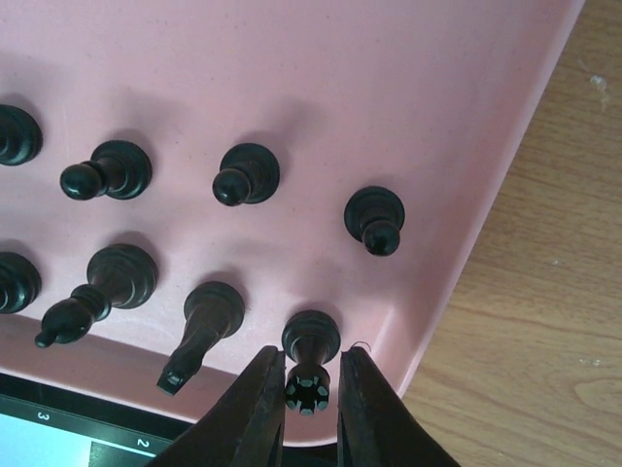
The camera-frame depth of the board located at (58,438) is 12.0 cm.
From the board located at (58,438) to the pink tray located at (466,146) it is 15.0 cm.
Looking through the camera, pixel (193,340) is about 9.2 cm away.
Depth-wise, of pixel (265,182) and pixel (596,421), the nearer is pixel (265,182).
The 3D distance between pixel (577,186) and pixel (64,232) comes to 14.5 cm.
